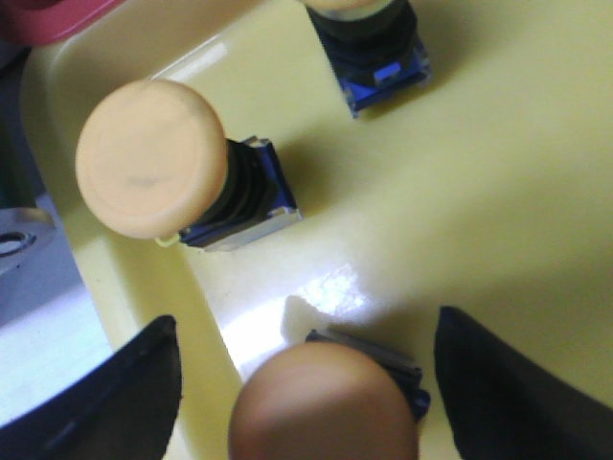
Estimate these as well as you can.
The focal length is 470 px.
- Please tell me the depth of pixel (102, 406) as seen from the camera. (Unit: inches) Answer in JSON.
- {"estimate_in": 3.0}
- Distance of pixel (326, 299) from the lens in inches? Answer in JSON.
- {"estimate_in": 6.9}
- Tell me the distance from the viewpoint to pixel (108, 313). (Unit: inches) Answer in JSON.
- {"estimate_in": 6.4}
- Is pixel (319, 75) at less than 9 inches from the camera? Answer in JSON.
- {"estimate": true}
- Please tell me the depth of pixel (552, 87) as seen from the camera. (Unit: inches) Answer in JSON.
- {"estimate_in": 6.6}
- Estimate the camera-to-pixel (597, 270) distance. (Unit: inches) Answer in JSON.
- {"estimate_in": 6.1}
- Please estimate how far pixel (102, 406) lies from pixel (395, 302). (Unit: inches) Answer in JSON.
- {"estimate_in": 4.4}
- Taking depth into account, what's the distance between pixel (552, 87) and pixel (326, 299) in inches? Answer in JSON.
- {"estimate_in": 4.3}
